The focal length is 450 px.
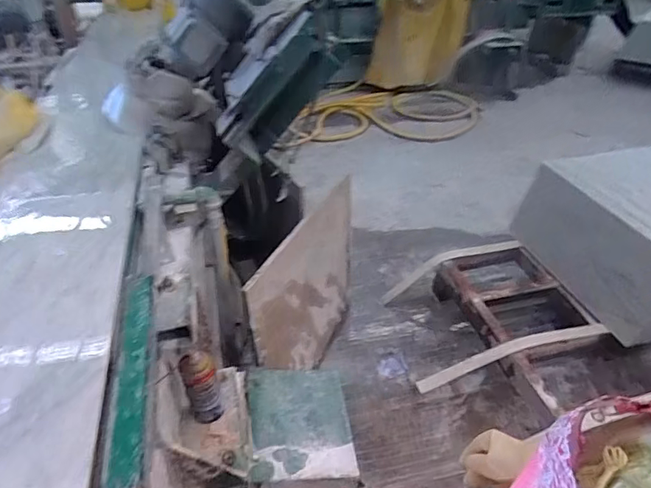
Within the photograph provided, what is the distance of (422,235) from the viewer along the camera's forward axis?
2.485 metres

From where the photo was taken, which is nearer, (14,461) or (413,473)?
(14,461)

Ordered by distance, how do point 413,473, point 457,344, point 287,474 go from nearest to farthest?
point 287,474, point 413,473, point 457,344

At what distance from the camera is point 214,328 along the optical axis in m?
1.543

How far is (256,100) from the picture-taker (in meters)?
1.009

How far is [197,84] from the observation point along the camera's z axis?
3.783 feet

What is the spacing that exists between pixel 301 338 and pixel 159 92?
2.637 feet

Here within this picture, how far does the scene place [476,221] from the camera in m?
2.519

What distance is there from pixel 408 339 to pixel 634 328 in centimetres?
75.2

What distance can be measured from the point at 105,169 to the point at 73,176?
81mm

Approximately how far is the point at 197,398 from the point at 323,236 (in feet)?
2.022

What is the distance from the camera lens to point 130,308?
713 mm

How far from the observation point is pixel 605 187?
1.631m

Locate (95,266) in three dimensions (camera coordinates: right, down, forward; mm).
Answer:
(-400, 39, 781)

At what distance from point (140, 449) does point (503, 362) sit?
1.209 m

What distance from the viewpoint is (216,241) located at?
3.699 feet

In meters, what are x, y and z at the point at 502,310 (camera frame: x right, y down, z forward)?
(0.687, 0.257, 1.742)

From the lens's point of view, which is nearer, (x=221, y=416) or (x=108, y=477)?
(x=108, y=477)

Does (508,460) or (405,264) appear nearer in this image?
(508,460)

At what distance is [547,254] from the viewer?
1.705 meters

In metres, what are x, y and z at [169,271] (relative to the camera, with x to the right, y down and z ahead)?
(-0.308, 0.055, 0.887)

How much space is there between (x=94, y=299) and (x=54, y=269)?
9.6cm

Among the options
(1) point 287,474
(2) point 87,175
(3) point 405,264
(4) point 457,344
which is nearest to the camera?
(1) point 287,474
